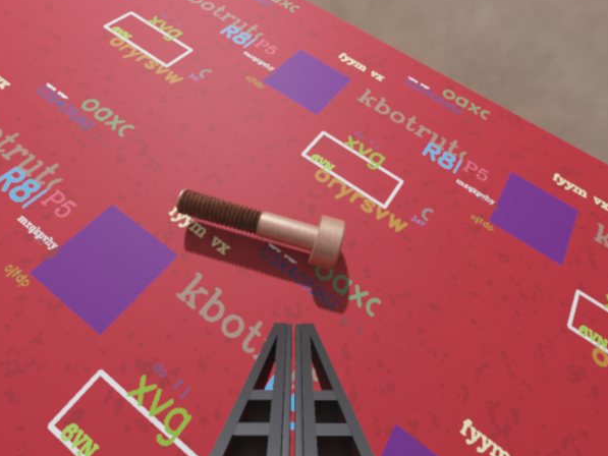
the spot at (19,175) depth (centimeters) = 23.7
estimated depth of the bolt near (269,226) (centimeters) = 21.8
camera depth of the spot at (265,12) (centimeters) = 36.8
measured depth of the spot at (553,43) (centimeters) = 45.4
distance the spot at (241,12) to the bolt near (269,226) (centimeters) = 29.7
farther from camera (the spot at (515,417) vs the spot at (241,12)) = spot at (241,12)
